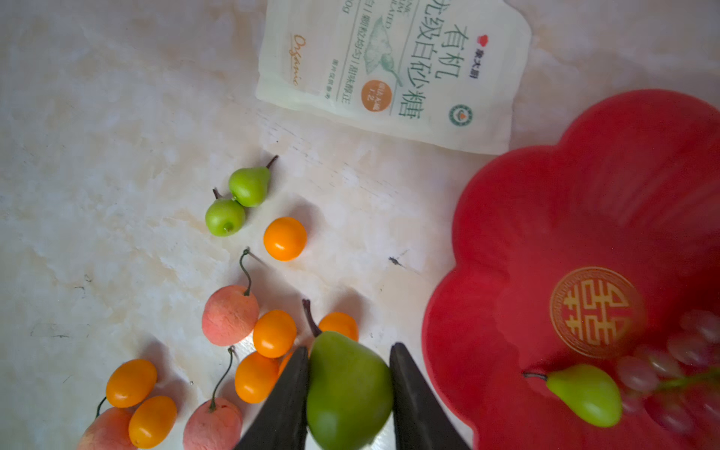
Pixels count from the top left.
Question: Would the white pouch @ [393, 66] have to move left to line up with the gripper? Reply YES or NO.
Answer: YES

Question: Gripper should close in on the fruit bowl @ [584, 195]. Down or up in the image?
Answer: up

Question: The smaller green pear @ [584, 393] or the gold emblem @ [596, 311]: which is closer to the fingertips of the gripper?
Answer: the smaller green pear

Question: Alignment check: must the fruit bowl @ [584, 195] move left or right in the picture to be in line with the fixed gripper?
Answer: left

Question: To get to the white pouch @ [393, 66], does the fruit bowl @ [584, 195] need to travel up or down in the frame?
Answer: up

